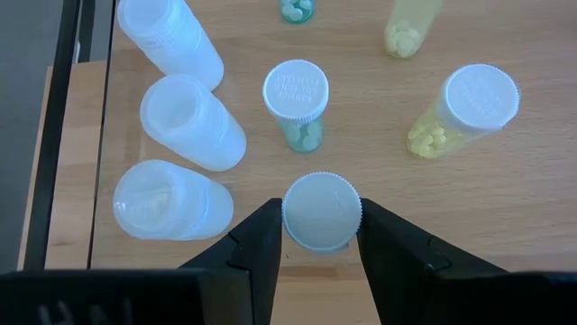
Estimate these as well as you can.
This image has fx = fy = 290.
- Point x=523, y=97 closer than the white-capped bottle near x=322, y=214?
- No.
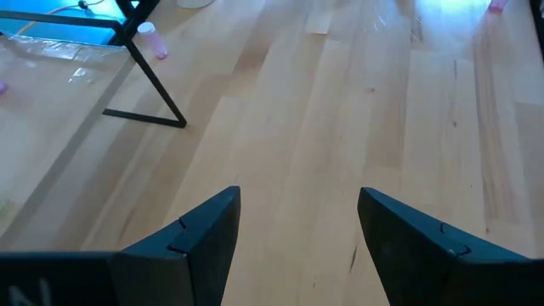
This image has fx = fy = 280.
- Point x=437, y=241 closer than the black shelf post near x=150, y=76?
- Yes.
